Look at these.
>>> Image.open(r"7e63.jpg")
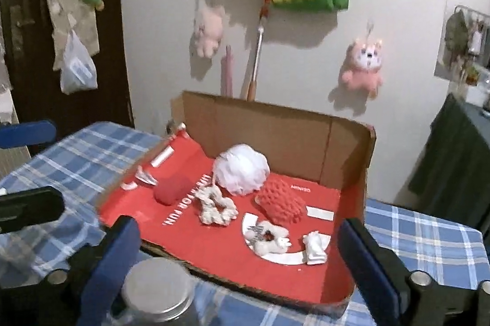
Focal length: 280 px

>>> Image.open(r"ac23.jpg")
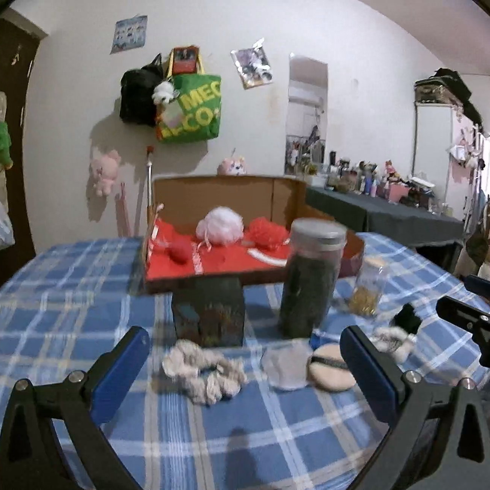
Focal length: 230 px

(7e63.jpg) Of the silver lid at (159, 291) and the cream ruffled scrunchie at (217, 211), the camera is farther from the cream ruffled scrunchie.
